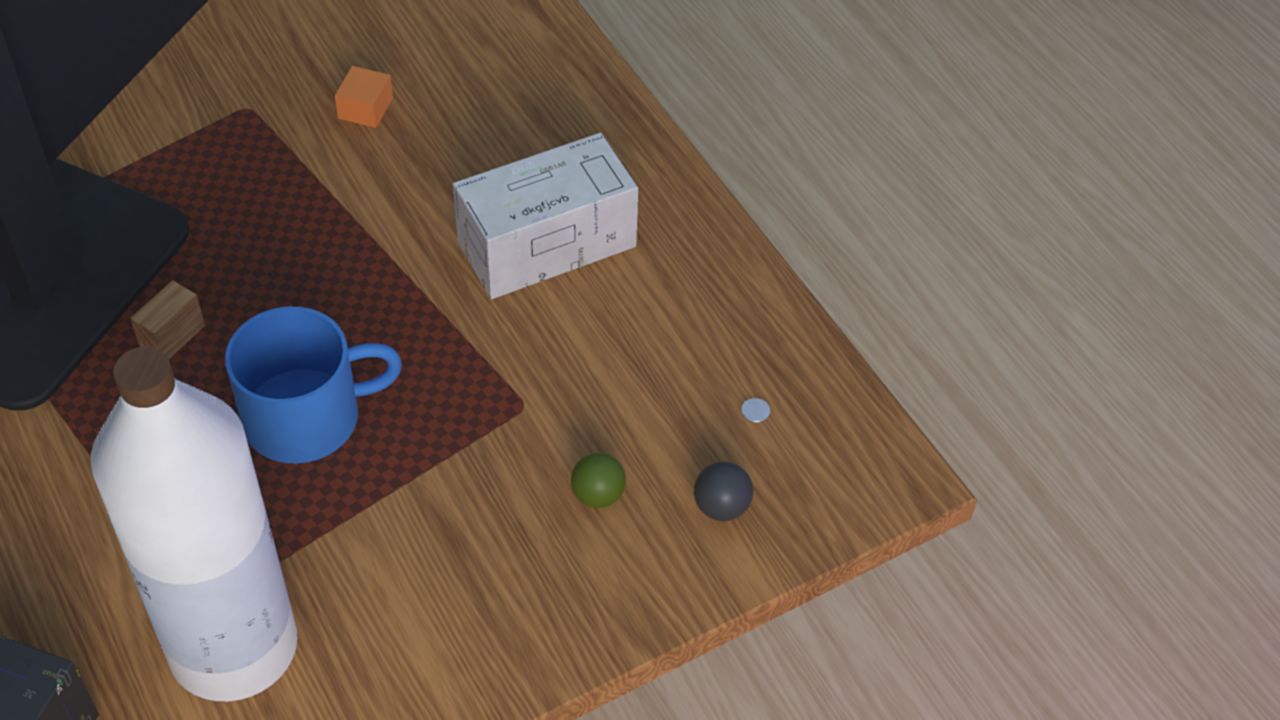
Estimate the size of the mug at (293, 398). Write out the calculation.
True size ≈ 11.1 cm
Endpoints: (265, 456), (332, 320)
Size in pixels = √((332 - 265)² + (456 - 320)²) = 152 px
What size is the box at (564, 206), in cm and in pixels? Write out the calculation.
True size ≈ 14.6 cm
Endpoints: (460, 245), (633, 182)
Size in pixels = √((633 - 460)² + (245 - 182)²) = 184 px
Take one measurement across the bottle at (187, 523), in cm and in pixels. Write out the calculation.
True size ≈ 8.4 cm
Endpoints: (123, 549), (260, 495)
Size in pixels = √((260 - 123)² + (549 - 495)²) = 147 px
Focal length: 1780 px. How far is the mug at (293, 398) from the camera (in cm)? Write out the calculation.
Distance = focal length · true size / size in pixels = 1780 · 11.1 / 152 = 130.0 cm
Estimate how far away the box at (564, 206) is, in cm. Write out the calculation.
Distance = focal length · true size / size in pixels = 1780 · 14.6 / 184 = 141.2 cm
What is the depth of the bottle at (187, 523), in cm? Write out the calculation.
Distance = focal length · true size / size in pixels = 1780 · 8.4 / 147 = 101.7 cm
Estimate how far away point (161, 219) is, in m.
1.426
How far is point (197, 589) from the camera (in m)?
1.067
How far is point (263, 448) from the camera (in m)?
1.295
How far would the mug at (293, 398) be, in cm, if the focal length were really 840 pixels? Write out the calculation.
Distance = focal length · true size / size in pixels = 840 · 11.1 / 152 = 61.3 cm
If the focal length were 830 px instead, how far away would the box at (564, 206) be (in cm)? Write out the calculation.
Distance = focal length · true size / size in pixels = 830 · 14.6 / 184 = 65.9 cm
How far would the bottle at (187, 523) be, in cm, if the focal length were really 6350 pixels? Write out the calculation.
Distance = focal length · true size / size in pixels = 6350 · 8.4 / 147 = 362.9 cm
